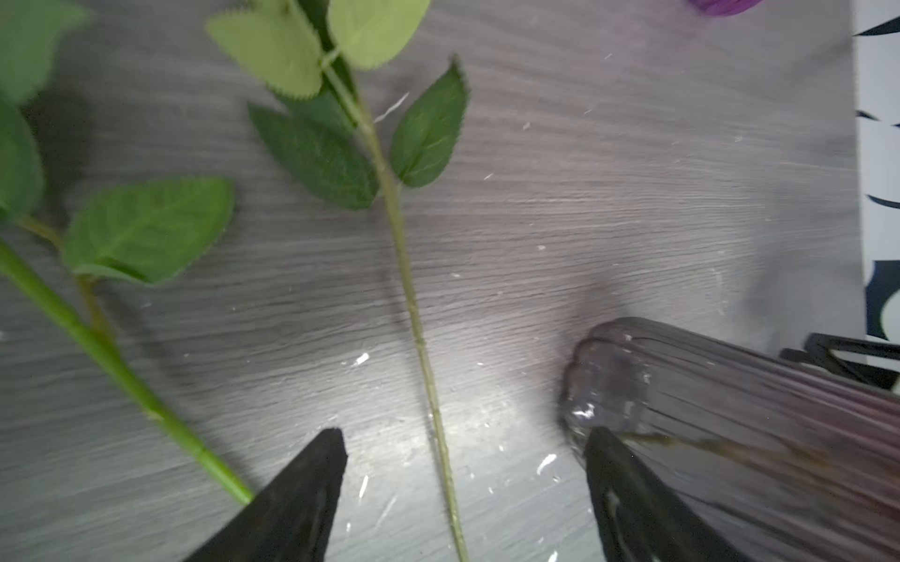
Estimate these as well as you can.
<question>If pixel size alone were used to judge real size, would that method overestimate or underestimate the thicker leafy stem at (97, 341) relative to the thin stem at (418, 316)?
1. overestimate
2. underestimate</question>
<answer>1</answer>
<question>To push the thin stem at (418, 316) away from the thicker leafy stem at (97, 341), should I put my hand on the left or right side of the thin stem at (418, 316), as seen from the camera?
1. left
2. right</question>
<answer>1</answer>
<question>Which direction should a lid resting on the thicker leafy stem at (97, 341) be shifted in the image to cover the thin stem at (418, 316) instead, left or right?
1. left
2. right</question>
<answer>2</answer>
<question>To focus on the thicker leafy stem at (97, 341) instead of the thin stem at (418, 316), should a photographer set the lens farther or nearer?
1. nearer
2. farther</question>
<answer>1</answer>
